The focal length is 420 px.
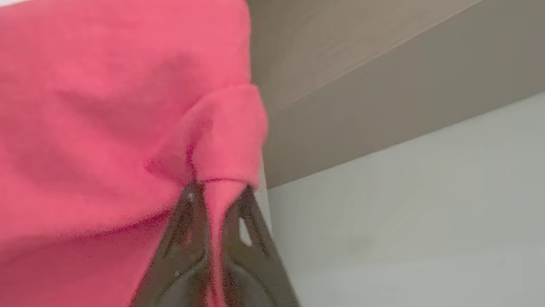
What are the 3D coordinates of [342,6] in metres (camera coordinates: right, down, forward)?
(0.063, -0.135, 0.403)

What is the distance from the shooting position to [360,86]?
1.330 feet

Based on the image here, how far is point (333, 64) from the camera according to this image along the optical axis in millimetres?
403

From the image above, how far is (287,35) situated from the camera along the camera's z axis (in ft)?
1.45

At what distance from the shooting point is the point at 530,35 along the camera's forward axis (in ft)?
1.13

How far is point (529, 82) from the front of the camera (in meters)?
0.39

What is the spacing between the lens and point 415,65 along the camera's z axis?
380mm

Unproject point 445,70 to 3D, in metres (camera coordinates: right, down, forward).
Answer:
(0.146, -0.070, 0.385)

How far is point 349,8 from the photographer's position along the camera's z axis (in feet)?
1.30

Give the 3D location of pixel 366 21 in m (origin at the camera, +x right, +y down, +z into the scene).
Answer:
(0.080, -0.115, 0.385)

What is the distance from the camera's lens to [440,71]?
15.16 inches

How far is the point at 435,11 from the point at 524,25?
0.06 metres

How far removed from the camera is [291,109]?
17.22 inches
